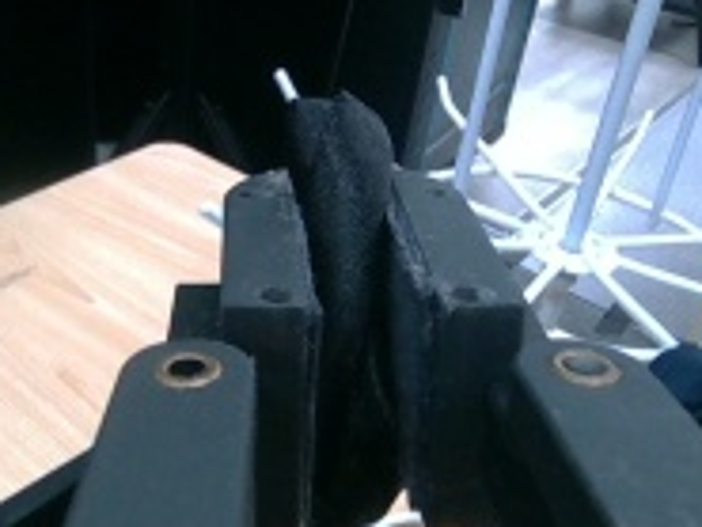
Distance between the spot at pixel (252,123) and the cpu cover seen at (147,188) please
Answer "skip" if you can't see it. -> skip
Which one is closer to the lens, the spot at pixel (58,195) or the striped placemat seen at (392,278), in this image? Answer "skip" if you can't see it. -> skip
Tell me if the spot at pixel (191,248) is nearer to the camera than 140 centimeters. (yes/no) -> Yes.
Point to the rack, then give the depth in cm. Answer "skip" if you can't see it. -> (609,108), 22.0 centimeters
